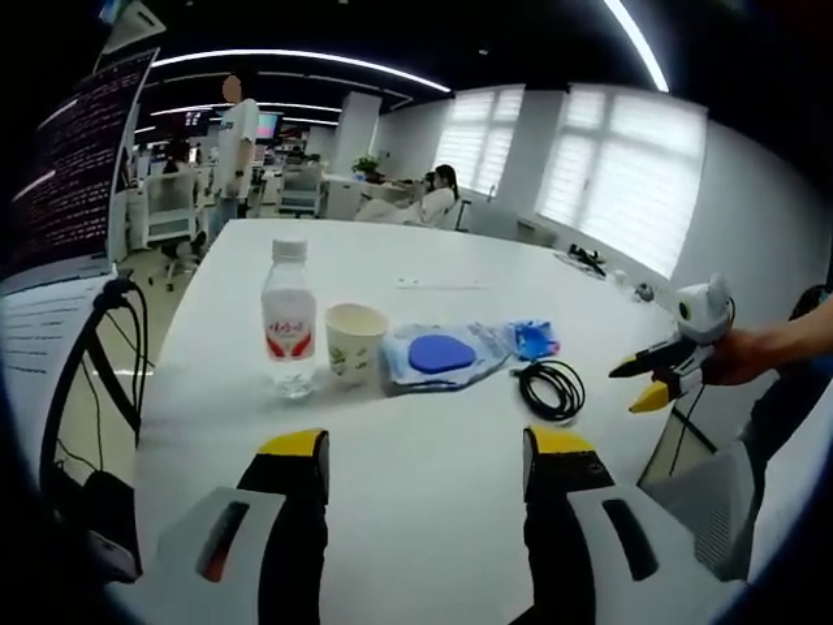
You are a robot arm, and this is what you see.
Out of the white paper cup and the red label, the one further from the camera is the white paper cup.
The estimate for the length of the white paper cup is 10 centimetres.
The camera sees the white round table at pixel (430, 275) at a depth of 71 centimetres.
